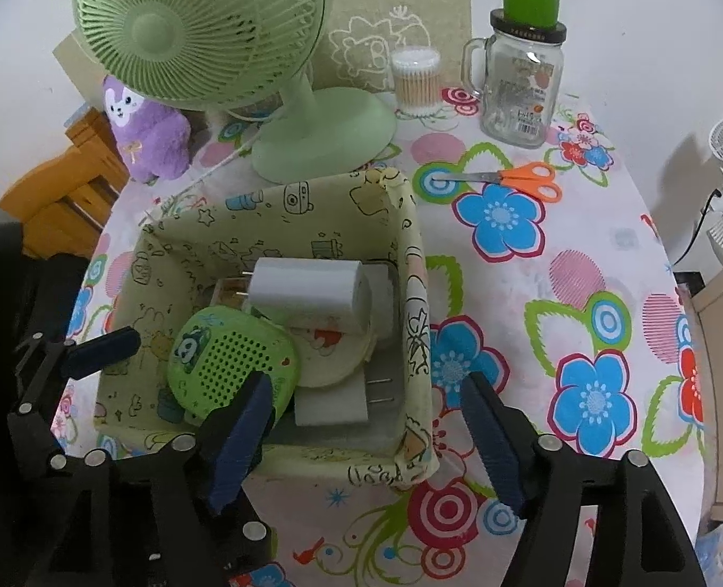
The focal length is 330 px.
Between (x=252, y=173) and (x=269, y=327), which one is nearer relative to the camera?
(x=269, y=327)

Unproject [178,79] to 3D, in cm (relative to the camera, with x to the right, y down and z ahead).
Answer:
(-13.3, -15.5, 17.2)

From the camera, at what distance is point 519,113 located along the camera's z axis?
0.254m

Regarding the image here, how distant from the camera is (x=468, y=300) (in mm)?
235

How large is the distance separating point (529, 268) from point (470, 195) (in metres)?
0.088

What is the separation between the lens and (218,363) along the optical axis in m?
0.183

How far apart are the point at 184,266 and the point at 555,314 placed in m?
0.294

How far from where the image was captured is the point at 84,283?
34.4 centimetres

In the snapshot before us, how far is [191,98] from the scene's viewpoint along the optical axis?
0.198 meters

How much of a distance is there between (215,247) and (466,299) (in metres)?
0.186

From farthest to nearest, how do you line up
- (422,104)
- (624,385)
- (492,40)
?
(422,104) → (492,40) → (624,385)

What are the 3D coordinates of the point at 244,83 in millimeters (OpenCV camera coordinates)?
(-87, -155, 194)

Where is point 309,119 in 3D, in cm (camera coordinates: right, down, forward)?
(-5.7, -18.9, 31.8)

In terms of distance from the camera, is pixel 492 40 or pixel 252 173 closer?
pixel 492 40

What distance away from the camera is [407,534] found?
0.561ft

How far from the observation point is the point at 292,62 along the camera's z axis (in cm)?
18.8

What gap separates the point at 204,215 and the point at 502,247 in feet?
0.740

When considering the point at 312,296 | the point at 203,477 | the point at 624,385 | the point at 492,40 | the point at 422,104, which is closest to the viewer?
the point at 203,477

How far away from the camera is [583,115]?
0.306 m

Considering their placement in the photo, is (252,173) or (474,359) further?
(252,173)

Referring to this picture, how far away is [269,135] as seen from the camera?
34.1 cm

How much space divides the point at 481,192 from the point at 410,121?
133 mm
